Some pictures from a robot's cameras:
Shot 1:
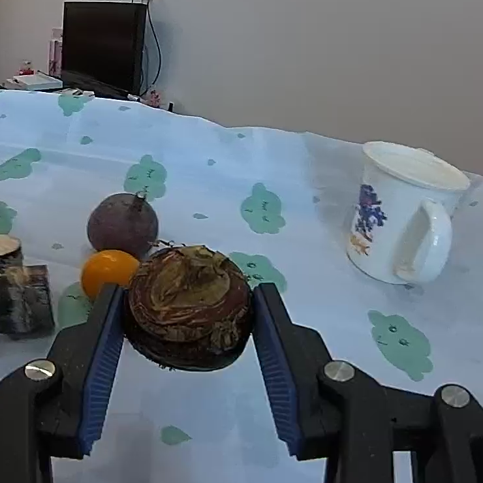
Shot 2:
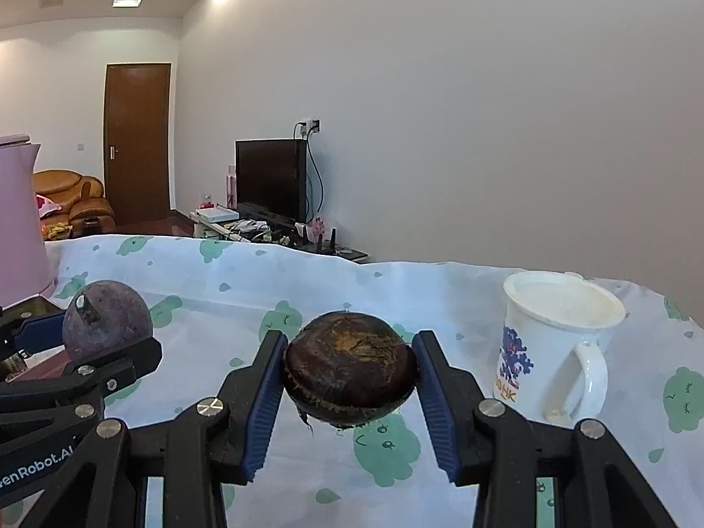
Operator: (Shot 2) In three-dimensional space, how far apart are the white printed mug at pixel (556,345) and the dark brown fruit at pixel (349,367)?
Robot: roughly 16.1 cm
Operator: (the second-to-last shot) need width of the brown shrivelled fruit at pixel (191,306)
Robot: roughly 3.4 cm
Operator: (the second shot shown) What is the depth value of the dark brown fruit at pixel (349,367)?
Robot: roughly 10.0 cm
